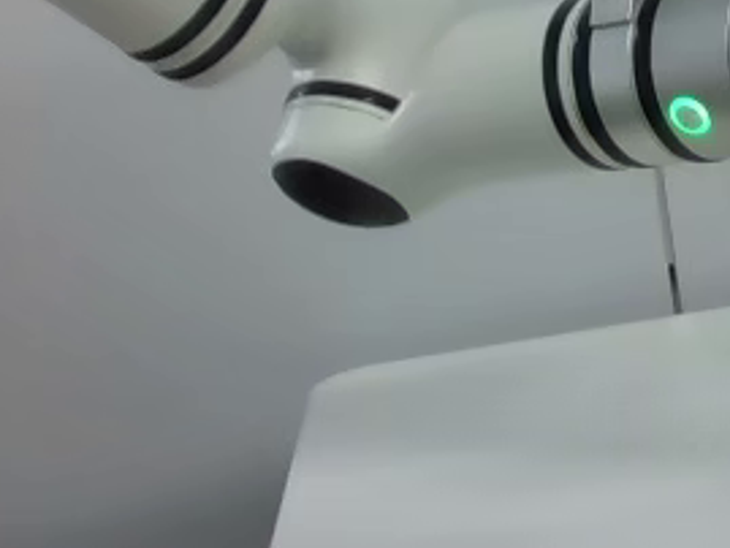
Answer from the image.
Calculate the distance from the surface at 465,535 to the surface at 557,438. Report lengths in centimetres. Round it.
9
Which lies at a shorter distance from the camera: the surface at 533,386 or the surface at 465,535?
surface at 465,535
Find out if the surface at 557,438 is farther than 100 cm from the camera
No.
